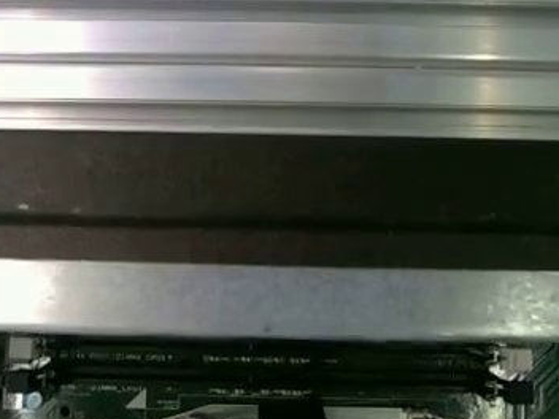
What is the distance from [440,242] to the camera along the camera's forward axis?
57 mm

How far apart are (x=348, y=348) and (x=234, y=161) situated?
15.7cm

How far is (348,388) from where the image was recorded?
204 millimetres

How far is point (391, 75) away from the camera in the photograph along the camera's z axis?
242mm

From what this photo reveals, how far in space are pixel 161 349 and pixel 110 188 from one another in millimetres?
155

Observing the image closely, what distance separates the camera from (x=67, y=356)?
0.201 meters

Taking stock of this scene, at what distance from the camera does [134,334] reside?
0.186 feet

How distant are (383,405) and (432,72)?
0.408ft

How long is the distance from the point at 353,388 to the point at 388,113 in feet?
0.338

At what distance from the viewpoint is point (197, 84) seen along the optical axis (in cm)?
24.0

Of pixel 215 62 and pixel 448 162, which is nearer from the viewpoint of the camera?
pixel 448 162

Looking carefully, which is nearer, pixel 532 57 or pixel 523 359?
pixel 523 359

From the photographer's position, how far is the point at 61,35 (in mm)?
237

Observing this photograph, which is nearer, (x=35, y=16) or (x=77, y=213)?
(x=77, y=213)

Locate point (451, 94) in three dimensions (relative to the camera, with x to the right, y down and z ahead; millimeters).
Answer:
(66, -44, 243)

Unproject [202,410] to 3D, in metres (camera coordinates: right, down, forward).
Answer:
(-0.025, 0.064, 0.202)

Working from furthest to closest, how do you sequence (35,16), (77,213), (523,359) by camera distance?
(35,16) → (523,359) → (77,213)

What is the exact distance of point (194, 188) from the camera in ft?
0.184

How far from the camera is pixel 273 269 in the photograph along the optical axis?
0.057 m

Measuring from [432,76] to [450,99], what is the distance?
0.036 ft

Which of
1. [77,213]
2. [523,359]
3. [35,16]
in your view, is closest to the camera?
[77,213]

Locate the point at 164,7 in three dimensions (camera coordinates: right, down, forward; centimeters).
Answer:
(-4.4, -7.8, 23.8)

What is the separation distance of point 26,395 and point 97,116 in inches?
4.10
